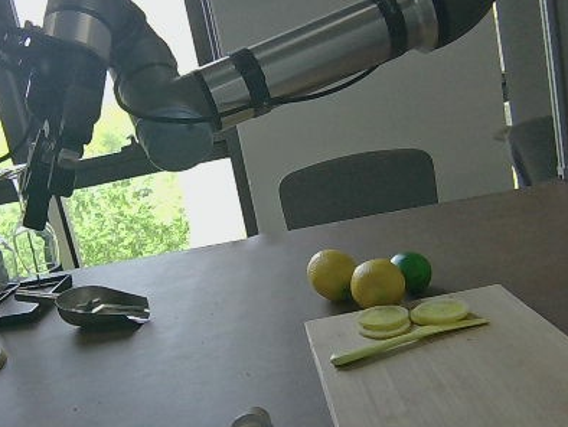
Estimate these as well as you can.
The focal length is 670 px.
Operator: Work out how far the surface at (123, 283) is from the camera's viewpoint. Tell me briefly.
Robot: The surface at (123, 283) sits about 106.5 cm away.
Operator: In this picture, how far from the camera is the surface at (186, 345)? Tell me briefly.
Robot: I'd estimate 80.1 cm.
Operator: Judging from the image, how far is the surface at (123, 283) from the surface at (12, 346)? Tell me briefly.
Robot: Straight line: 21.4 cm.
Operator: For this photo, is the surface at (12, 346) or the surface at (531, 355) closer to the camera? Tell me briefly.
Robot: The surface at (531, 355) is closest.
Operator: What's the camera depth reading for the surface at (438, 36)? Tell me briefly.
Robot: 65.9 cm.
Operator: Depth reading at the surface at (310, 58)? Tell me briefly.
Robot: Roughly 65.0 cm from the viewpoint.
